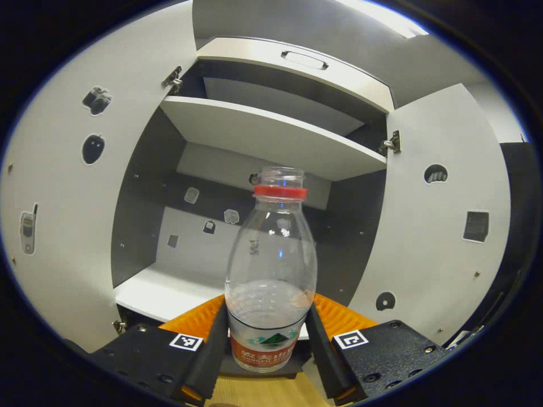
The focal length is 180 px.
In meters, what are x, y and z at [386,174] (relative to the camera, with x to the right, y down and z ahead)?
(0.233, -0.066, 0.309)

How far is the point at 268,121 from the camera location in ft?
0.951

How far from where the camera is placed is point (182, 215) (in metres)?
0.490

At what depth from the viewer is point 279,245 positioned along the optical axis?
9.2cm

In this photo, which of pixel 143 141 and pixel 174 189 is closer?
pixel 143 141

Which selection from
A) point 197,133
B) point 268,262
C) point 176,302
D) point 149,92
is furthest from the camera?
point 197,133

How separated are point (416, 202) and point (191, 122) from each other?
1.546 feet

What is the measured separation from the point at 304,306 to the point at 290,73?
44.3 cm

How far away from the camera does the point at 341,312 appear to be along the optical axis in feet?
0.309

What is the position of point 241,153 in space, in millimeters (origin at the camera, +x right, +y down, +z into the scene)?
(-89, -171, 520)

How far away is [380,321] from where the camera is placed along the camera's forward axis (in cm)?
19.3

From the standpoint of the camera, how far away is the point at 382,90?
31.1cm

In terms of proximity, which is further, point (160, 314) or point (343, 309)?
point (160, 314)

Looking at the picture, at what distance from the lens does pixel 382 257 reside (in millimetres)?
265

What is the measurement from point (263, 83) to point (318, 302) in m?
0.483

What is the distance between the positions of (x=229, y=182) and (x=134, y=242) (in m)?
0.323

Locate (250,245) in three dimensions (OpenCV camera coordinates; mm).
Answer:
(-11, 26, 95)

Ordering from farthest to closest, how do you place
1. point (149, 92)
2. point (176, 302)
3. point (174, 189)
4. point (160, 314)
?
point (174, 189)
point (176, 302)
point (160, 314)
point (149, 92)

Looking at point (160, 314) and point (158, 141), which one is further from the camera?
point (158, 141)

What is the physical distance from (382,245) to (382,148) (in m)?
0.231

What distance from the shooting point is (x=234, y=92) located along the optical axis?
1.344 feet

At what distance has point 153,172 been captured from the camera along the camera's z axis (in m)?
0.342

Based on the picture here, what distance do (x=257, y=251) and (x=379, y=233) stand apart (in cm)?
29.3
